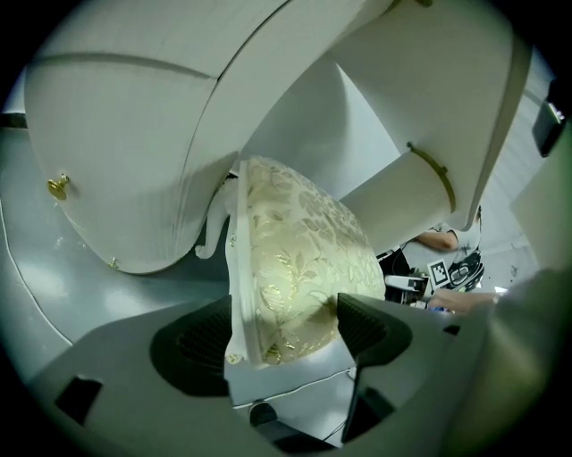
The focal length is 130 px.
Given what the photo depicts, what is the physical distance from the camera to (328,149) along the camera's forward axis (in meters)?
0.55

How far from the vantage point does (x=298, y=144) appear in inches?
21.50

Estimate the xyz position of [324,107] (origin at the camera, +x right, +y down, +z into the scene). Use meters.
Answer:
(0.147, -0.470, 0.410)

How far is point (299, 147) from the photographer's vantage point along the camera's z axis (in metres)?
0.56

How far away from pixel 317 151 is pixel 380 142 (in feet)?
0.91

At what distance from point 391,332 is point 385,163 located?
714mm

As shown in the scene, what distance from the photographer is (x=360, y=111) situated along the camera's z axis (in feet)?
1.29

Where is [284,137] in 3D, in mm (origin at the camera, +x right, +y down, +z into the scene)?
(-10, -388, 510)

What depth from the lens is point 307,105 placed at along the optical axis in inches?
15.92

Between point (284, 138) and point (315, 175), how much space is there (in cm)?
22.5

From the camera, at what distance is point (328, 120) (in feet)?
1.49

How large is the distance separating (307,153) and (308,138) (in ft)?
0.23

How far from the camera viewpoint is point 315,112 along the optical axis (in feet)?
1.40

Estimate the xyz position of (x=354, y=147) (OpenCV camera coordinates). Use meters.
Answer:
(0.287, -0.344, 0.491)

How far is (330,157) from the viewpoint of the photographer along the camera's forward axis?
55.8 cm

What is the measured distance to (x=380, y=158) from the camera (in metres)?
0.49
